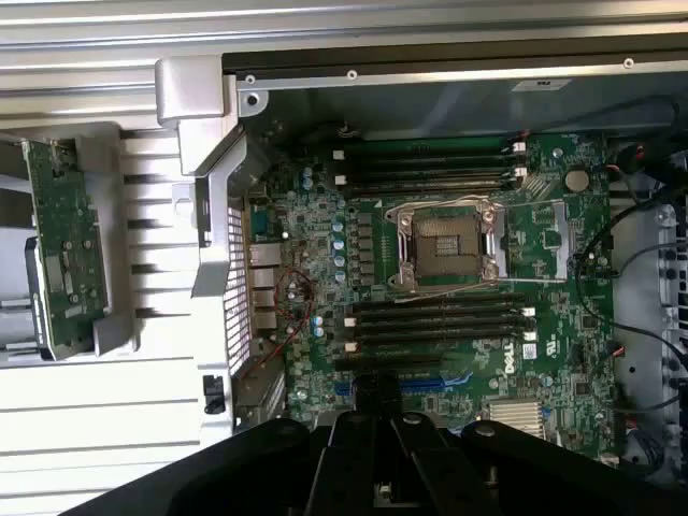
From the viewpoint of this shot, is the processor socket @ column 447, row 242 under 60 centimetres away?

Yes.

Depth of the spot at pixel column 372, row 305 from the viewer? (Unit: cm) Answer in a sentence.

The spot at pixel column 372, row 305 sits about 35.7 centimetres away.

How far from the processor socket @ column 447, row 242 is the ram @ column 62, row 258? (Unit: cm) Tell me briefly.

~30.1 centimetres

Give me the range from the camera to the ram @ column 62, row 258. (Unit: cm) Tell me briefly.

Around 31.3 centimetres.

Checking: how far is the spot at pixel column 395, row 282 from my camera right now? (Unit: cm) Tell me briefly.

36.0 centimetres.

Could you estimate how far the spot at pixel column 43, row 61 is from the camera? (Unit: cm) Answer in a sentence.

I'd say 37.4 centimetres.

Distance from the spot at pixel column 387, row 260 to the spot at pixel column 330, row 198? (Unit: cm) Tell me briefly.

Approximately 7.1 centimetres.

